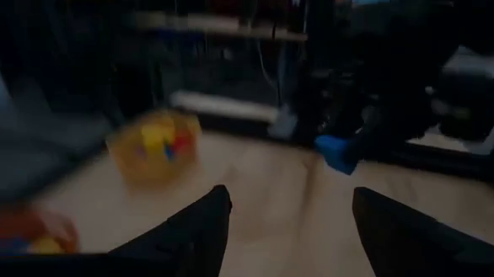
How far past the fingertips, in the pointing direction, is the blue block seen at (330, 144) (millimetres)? 167 mm
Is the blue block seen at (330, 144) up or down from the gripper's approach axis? down
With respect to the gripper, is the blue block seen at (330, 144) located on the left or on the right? right
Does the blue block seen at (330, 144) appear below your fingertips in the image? no
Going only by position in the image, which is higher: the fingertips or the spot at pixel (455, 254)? the fingertips
